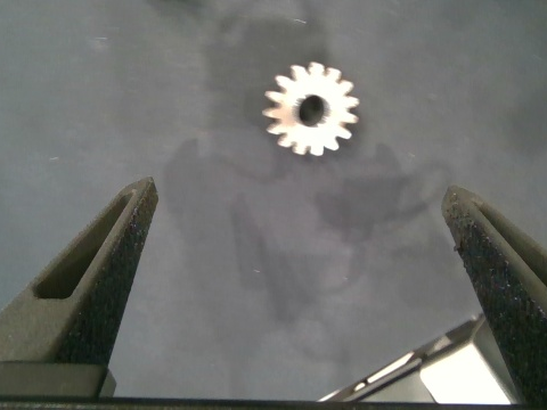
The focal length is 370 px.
### what is distance of the surface at <237, 229> to the camera
[A] 22.0 cm [B] 5.0 cm [C] 10.5 cm
A

### what is distance of the surface at <253, 345> to the camera
[A] 38.8 cm [B] 25.7 cm
B

### what is distance of the surface at <166, 239> to the camera
[A] 73.8 cm [B] 32.9 cm [C] 49.3 cm [D] 22.0 cm
D

### what is distance of the surface at <397, 337> to the camera
[A] 26.3 cm [B] 18.1 cm [C] 8.7 cm [D] 12.5 cm
A

